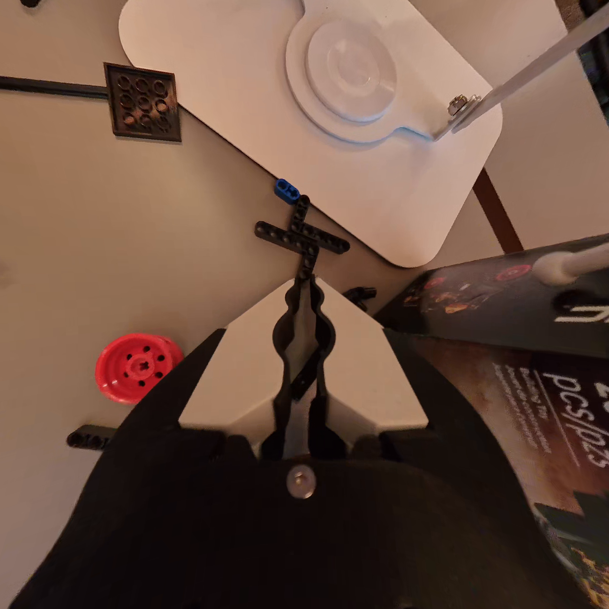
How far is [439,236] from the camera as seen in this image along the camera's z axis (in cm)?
18.0

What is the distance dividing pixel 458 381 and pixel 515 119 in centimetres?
24.1

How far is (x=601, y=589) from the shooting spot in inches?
3.32

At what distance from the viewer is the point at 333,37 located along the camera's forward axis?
15.6 cm

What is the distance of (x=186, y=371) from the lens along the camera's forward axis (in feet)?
0.253

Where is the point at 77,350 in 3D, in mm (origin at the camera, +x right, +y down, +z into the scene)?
(-112, 23, 126)

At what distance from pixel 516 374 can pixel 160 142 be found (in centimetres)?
18.9

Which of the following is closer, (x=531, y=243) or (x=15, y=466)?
(x=15, y=466)

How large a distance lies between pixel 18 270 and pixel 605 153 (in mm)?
447

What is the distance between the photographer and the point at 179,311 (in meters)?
0.139

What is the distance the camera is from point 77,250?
0.421 ft

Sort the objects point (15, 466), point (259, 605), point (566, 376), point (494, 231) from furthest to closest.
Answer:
point (494, 231)
point (15, 466)
point (566, 376)
point (259, 605)

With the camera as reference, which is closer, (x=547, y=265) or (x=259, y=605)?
(x=259, y=605)

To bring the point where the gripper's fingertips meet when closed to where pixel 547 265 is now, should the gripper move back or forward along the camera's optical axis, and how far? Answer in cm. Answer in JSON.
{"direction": "back", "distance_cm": 7.6}

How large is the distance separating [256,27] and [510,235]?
227 millimetres

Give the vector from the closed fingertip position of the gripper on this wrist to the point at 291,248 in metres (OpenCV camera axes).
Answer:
(-0.008, -0.018, 0.001)

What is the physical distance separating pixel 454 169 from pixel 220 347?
0.667 ft

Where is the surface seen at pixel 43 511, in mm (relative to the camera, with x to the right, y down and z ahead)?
(-122, 97, 120)

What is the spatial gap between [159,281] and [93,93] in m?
0.100

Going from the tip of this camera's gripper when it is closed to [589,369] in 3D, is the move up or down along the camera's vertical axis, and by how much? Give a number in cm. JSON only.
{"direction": "down", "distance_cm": 2.9}

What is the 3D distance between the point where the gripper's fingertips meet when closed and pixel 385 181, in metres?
0.088

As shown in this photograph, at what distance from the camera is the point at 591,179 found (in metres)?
0.229

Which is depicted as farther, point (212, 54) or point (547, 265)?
point (212, 54)

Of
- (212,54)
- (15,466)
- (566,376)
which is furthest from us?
(212,54)

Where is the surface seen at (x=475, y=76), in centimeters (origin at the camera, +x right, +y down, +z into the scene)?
(13.0, -17.3, 19.4)

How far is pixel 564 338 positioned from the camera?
62 millimetres

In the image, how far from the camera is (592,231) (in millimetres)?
226
